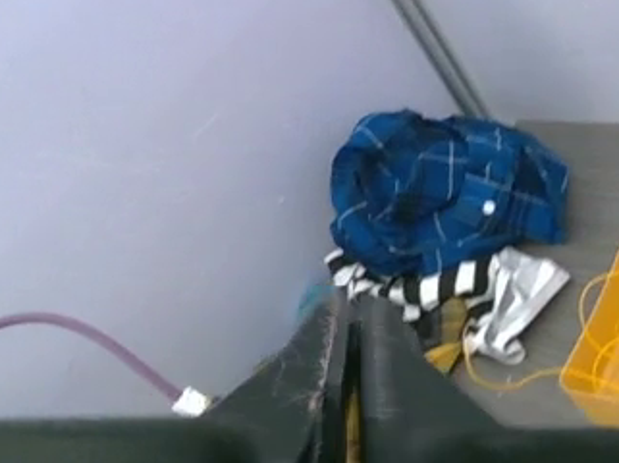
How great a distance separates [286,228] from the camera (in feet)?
3.091

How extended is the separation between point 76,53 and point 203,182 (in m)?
0.193

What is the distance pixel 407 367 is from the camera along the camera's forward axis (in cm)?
10.1

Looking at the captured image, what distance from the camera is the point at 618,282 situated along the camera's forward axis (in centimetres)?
67.2

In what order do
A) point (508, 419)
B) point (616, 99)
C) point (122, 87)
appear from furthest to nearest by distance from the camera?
point (616, 99), point (122, 87), point (508, 419)

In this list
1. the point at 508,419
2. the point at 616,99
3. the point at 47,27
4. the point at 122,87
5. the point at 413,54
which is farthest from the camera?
the point at 413,54

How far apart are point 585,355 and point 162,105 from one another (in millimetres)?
504

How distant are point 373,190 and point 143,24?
0.301 meters

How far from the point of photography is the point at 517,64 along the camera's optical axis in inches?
37.25

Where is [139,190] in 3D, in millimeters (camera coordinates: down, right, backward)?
(-45, -182, -833)

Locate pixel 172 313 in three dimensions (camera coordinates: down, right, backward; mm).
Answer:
(93, -154, -878)

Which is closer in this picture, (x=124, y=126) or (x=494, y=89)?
(x=124, y=126)

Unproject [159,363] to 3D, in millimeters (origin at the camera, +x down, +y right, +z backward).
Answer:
(150, -170, -878)

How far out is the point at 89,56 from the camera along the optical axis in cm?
78.1

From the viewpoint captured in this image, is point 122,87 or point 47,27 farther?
point 122,87

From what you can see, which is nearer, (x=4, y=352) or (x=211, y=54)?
(x=4, y=352)

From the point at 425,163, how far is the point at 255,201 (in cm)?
21.1

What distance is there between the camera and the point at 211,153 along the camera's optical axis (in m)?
0.871

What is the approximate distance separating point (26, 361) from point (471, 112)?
2.161 ft

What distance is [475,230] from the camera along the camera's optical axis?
826 mm

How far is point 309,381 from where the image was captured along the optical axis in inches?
3.80

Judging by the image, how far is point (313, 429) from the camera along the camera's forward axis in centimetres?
8.0

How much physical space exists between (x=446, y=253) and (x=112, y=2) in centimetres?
43.3
